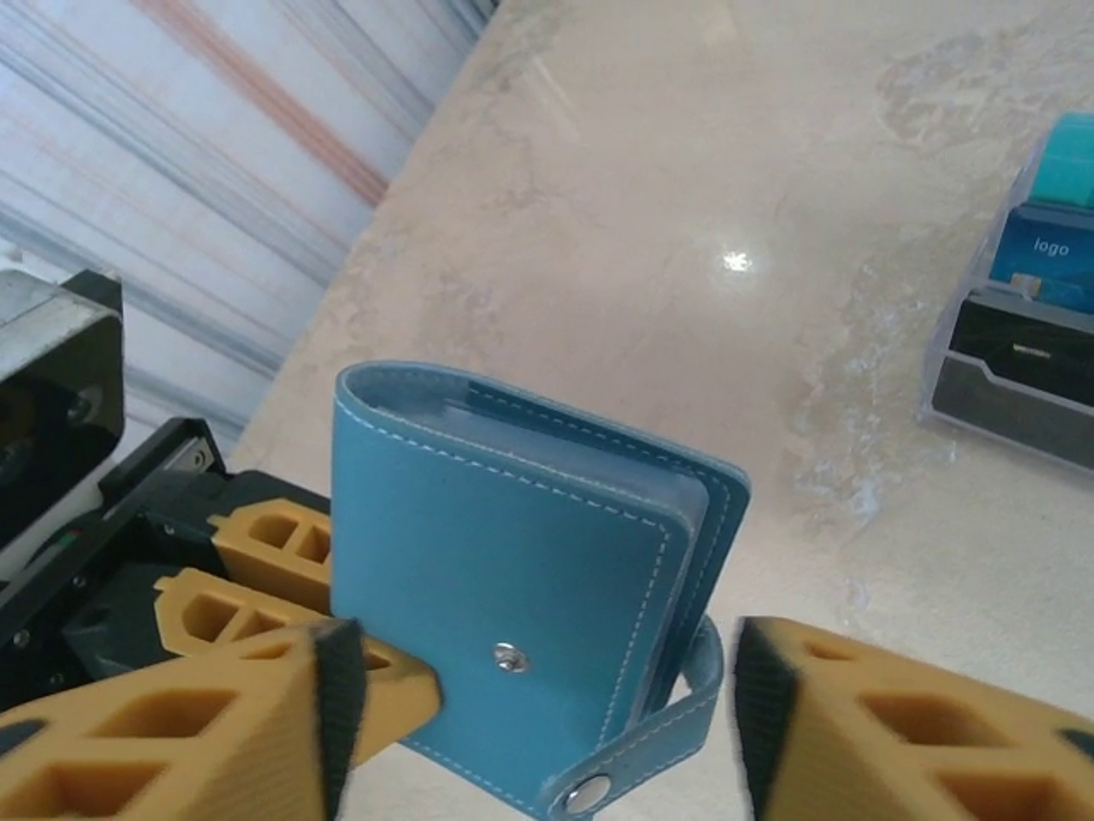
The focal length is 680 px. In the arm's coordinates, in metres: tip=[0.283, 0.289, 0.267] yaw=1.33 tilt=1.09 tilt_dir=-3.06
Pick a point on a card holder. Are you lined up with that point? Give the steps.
Card holder: at (511, 580)
Spot straight below the gripper: (695, 696)
Gap right in the picture ≈ -0.021 m
Gap up in the picture ≈ 0.018 m
Picture right, in the arm's axes = (cos(yaw), sin(yaw)) = (cos(1.33), sin(1.33)) = (0.238, 0.971)
Picture up, in the arm's axes = (-sin(yaw), cos(yaw)) = (-0.971, 0.238)
Move = gap right · picture right + gap up · picture up = -0.021 · (0.238, 0.971) + 0.018 · (-0.971, 0.238) = (-0.022, -0.016) m
New position = tip + move = (0.283, 0.289) + (-0.022, -0.016) = (0.261, 0.273) m
Length of the move = √((-0.022)² + (-0.016)²) = 0.027 m
Lined up (within 0.02 m)? 0.027 ≥ 0.02, so no
